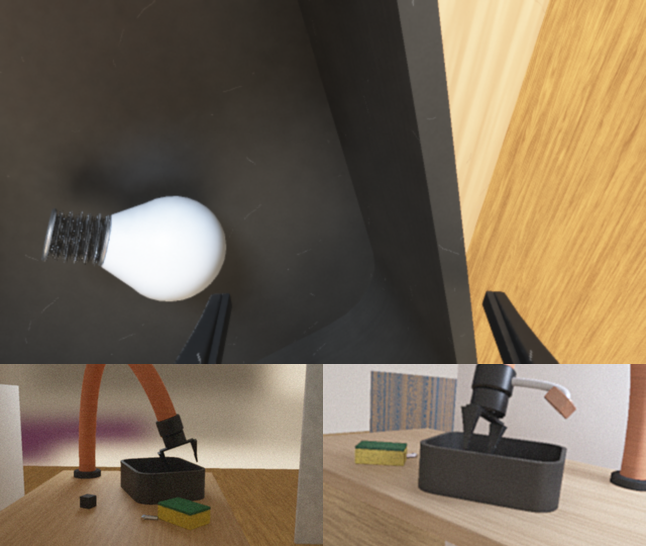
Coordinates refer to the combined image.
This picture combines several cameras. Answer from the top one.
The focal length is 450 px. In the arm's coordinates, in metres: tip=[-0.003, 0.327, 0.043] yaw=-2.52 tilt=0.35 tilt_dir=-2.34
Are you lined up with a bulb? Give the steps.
Bulb: pixel (146, 246)
Going straight down, the gripper lands at: (292, 183)
Gap right in the picture ≈ -0.056 m
Gap up in the picture ≈ 0.007 m (measured parallel to the ground, though from here the point appears below the landing spot)
Picture right, in the arm's axes = (cos(yaw), sin(yaw)) = (cos(-2.52), sin(-2.52)) = (-0.813, -0.582)
Picture up, in the arm's axes = (-sin(yaw), cos(yaw)) = (0.582, -0.813)
Move = gap right × picture right + gap up × picture up = -0.056 × (-0.813, -0.582) + 0.007 × (0.582, -0.813) = (0.050, 0.027) m
Goal = tip + move = (-0.003, 0.327) + (0.050, 0.027) = (0.047, 0.354) m
Length of the move = √(0.050² + 0.027²) = 0.057 m
Lined up (within 0.02 m)? 0.057 ≥ 0.02, so no
